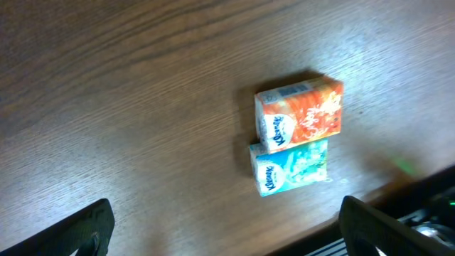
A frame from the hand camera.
Prompt: Splitting the image down the middle and listing items per half, on which half's list, right or left, does the orange tissue pack appear?
Response: right

Prompt: Ranking the objects by how close they appear to the image's bottom edge, closest first, does the orange tissue pack rank above the small crinkled packet at (288, 169)?
Response: no

